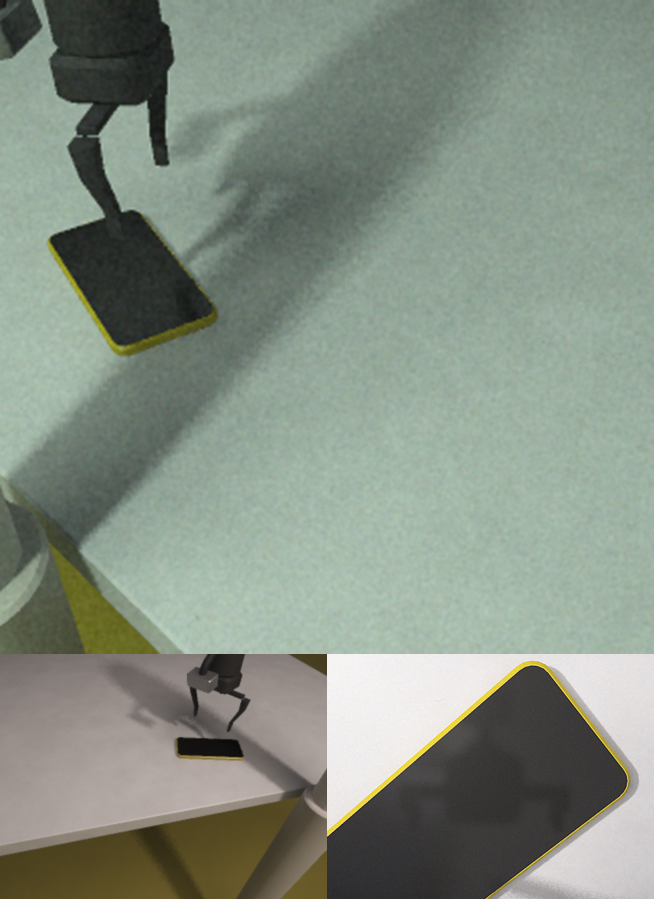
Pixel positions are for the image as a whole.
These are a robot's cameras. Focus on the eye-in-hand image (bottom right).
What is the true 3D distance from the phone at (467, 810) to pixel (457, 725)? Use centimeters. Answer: around 3.7 centimeters
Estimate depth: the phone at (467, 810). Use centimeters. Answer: around 15.6 centimeters
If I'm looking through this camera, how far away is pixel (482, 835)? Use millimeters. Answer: around 158 millimeters
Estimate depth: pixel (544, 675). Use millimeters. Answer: around 146 millimeters
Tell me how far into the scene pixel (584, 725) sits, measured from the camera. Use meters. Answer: around 0.150 meters
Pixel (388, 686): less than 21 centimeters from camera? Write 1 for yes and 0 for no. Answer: 1
